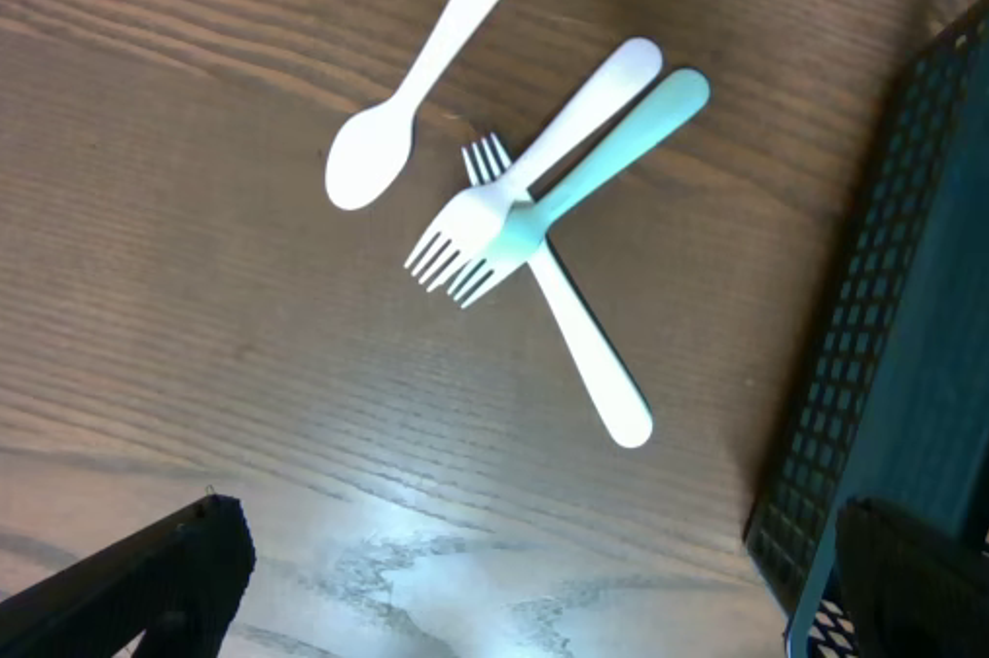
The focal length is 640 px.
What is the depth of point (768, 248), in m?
0.310
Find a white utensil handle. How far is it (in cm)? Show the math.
Location: (612, 386)
Edges: (537, 251), (642, 444)
Span in pixels = sqrt((642 - 537)^2 + (444 - 251)^2) = 220 px
True span: about 10.6 cm
Depth = focal length * true span / span in pixels = 640 * 10.6 / 220 = 30.8 cm
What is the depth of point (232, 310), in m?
0.295
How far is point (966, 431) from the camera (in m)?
0.310
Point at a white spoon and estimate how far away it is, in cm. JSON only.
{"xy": [368, 152], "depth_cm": 29.5}
